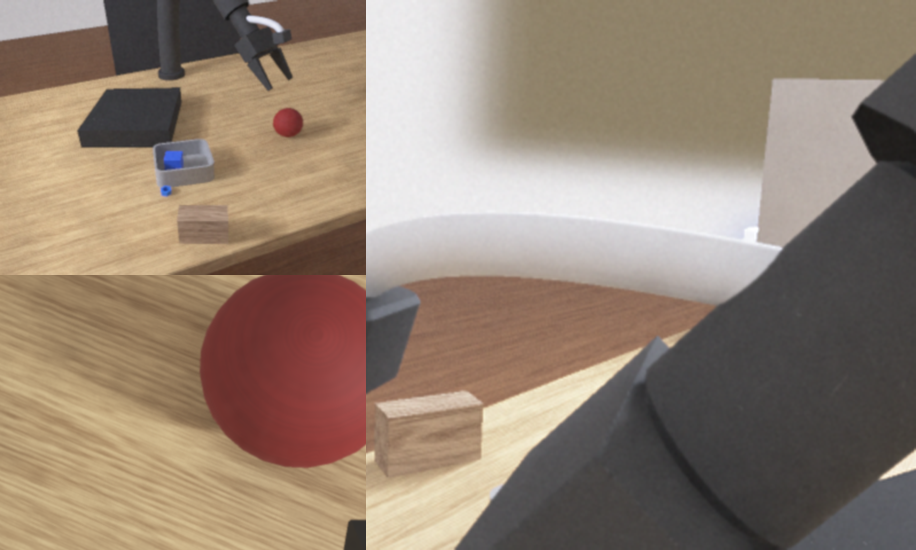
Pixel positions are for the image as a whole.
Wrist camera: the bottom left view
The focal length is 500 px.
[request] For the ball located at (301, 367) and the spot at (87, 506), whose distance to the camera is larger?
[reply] the spot at (87, 506)
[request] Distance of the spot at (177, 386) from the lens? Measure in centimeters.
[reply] roughly 20.5 centimeters
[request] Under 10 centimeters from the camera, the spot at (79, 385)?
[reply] no
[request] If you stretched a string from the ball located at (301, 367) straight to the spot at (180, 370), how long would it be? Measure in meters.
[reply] roughly 0.078 meters
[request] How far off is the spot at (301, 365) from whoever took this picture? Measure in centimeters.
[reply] roughly 13.6 centimeters
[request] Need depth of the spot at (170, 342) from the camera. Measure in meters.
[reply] roughly 0.209 meters
